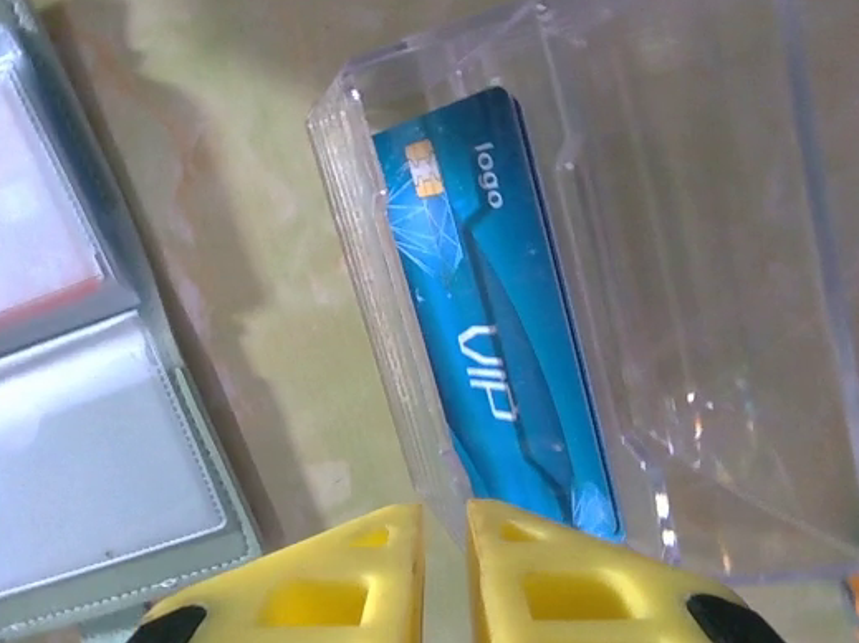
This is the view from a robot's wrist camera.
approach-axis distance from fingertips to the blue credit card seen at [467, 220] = 4.8 centimeters
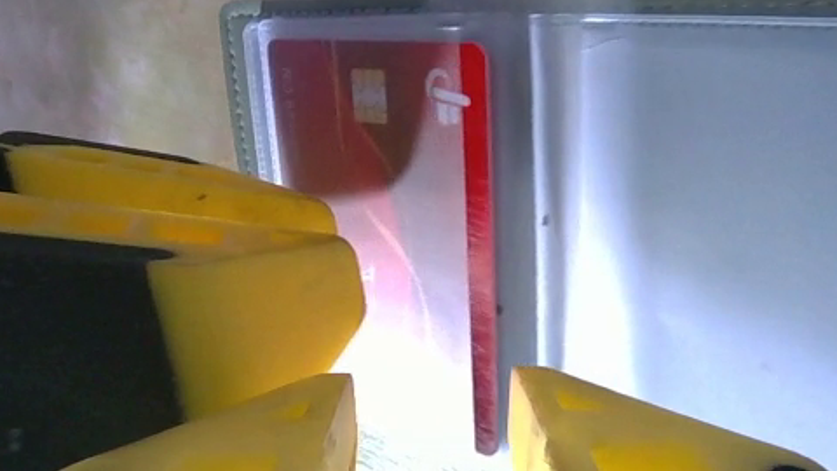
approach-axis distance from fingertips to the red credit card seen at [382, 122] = 5.4 centimeters
